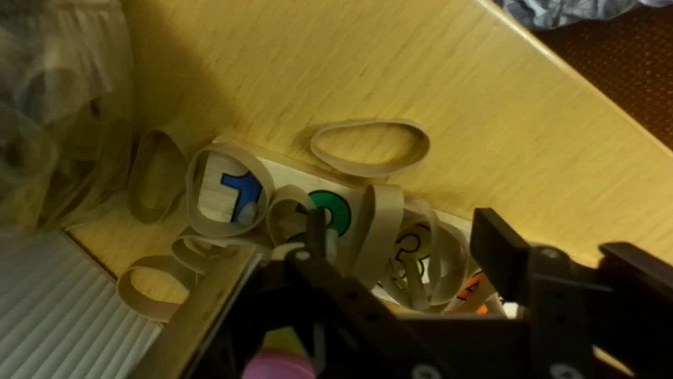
lens-to-point <233, 198> distance - 18 cm
distance from point <569, 338> to point <243, 254> - 9 cm
farther of point <243, 254> and point <650, 47> - point <650, 47>
closer one (point <569, 338>, point <381, 297>) - point <569, 338>
real distance point <214, 110> to point <381, 297> - 13 cm
point <150, 183> depth value - 20 cm
camera-to-point <214, 110> distance - 18 cm
